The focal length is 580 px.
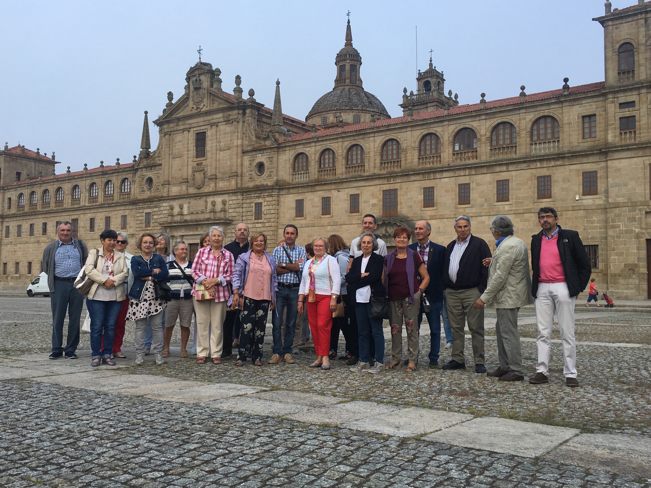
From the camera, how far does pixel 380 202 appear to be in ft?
119

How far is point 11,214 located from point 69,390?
2397 inches

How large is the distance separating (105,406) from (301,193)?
34.6m

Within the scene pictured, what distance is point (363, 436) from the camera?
4.28 m

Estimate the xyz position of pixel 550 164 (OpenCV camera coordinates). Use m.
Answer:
(11.99, -4.27, 30.99)

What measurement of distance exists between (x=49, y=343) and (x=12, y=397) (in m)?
5.29

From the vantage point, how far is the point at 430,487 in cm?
324

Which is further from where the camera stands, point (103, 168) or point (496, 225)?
point (103, 168)

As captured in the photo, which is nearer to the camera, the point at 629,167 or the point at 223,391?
the point at 223,391

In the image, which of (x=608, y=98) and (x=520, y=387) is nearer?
(x=520, y=387)

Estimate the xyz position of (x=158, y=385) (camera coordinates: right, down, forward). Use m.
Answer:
(-1.87, 1.58, 6.44)

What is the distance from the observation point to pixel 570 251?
6740 millimetres

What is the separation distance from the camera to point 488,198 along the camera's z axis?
32630 mm

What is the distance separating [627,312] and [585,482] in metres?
21.1

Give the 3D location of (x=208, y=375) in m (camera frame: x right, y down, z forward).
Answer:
(-1.49, 1.67, 7.32)

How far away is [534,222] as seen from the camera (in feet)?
101

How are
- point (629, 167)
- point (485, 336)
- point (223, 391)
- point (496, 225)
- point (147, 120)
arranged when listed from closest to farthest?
point (223, 391)
point (496, 225)
point (485, 336)
point (629, 167)
point (147, 120)

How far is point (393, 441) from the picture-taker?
13.6 feet

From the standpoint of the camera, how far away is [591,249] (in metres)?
29.7

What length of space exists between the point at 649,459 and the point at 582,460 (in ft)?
1.47

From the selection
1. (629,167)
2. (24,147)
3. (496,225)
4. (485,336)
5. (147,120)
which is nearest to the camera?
(496,225)

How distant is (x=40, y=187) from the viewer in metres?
57.2

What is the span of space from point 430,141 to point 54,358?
97.0 feet
